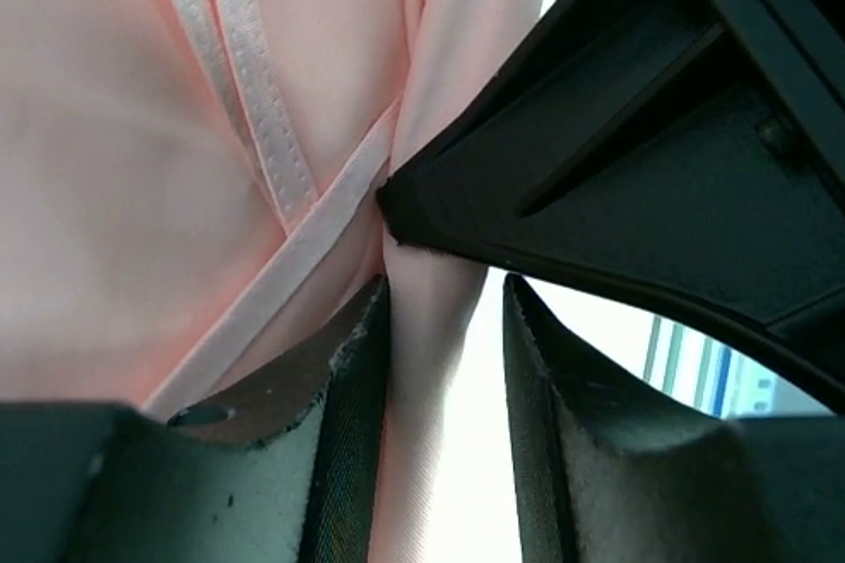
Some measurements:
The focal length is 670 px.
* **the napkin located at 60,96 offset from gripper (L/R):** Left by 5.9 cm
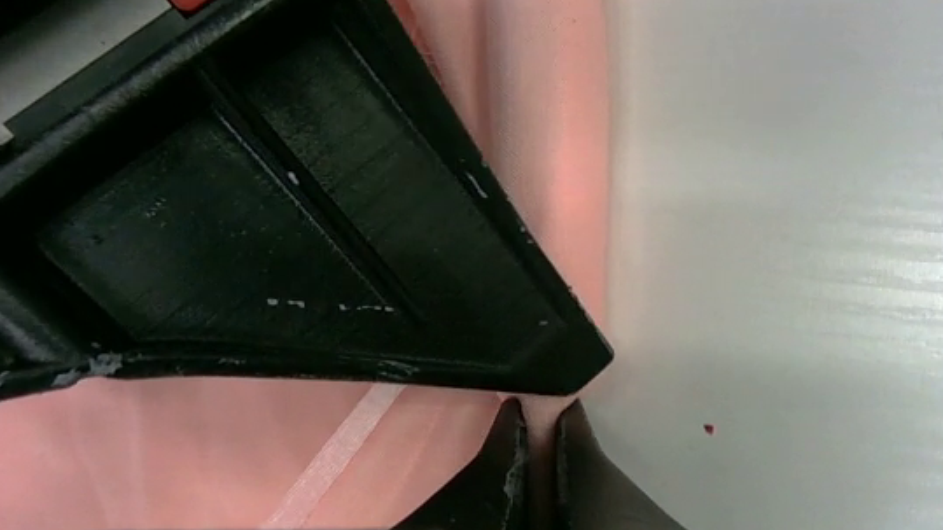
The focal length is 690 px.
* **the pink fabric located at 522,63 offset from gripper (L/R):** Left by 0.4 cm
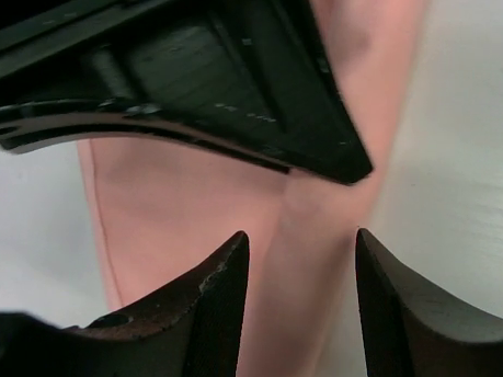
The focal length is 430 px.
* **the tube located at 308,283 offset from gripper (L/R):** Right by 0.4 cm
